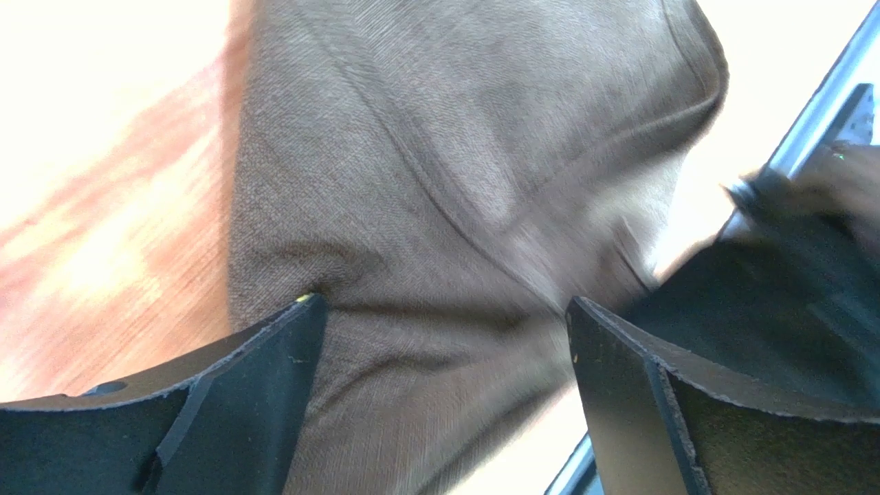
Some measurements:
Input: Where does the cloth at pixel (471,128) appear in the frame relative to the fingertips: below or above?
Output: above
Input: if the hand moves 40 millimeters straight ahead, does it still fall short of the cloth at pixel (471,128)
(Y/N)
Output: Y
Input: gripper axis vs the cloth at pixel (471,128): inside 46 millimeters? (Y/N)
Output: Y
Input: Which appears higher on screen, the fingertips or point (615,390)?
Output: the fingertips
